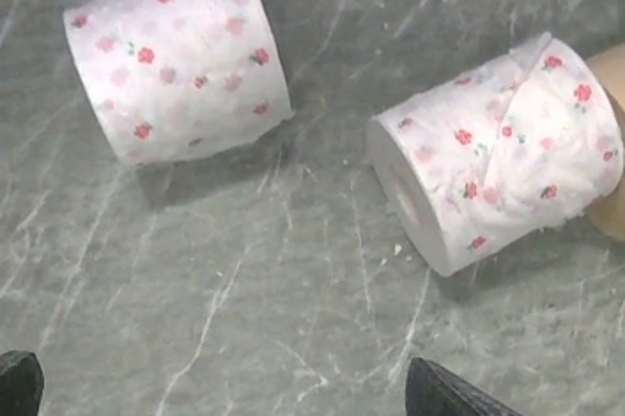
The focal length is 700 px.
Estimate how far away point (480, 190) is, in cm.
38.6
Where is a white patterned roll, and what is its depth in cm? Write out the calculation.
Position in the image: (176, 61)
Endpoints: (91, 101), (271, 32)
Size in pixels = √((271 - 91)² + (101 - 32)²) = 193 px
Physical size ≈ 11.2 cm
Distance = focal length × physical size / size in pixels = 700 × 11.2 / 193 = 40.6 cm
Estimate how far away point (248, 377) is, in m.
0.485
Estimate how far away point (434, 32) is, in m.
0.496
